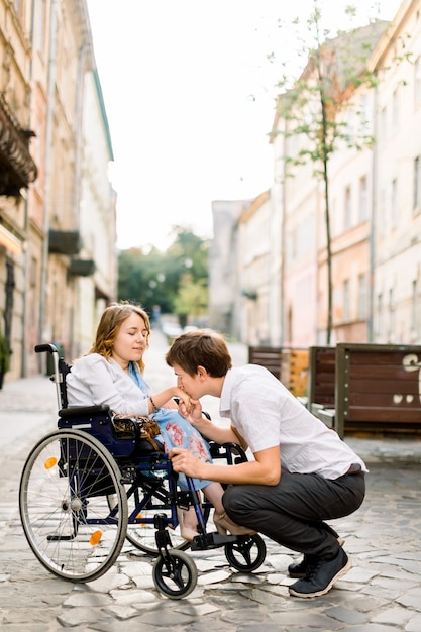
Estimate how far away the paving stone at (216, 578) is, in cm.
485.5
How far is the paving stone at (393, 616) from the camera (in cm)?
417.6
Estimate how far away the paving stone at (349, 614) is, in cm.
420.7
